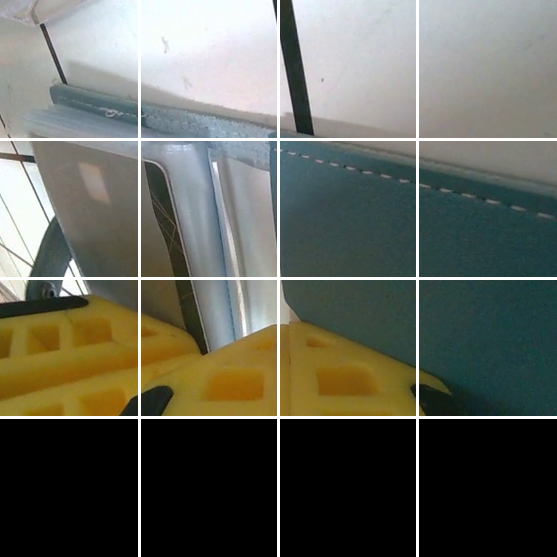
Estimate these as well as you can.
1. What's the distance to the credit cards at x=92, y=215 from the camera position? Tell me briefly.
About 11.1 cm from the camera.
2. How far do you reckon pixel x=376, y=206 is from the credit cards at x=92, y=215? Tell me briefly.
Roughly 8.5 cm.
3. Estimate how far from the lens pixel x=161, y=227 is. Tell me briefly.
It's 9.2 cm away.
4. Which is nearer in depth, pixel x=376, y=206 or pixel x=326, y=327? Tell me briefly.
The closer one is pixel x=376, y=206.
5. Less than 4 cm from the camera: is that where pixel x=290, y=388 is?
Nope
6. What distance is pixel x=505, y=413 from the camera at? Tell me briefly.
It's 6.1 cm away.
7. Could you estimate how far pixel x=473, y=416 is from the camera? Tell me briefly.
6.6 cm.
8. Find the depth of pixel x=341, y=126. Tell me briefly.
6.3 cm from the camera.
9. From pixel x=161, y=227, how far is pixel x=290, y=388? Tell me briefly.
My estimate is 4.9 cm.
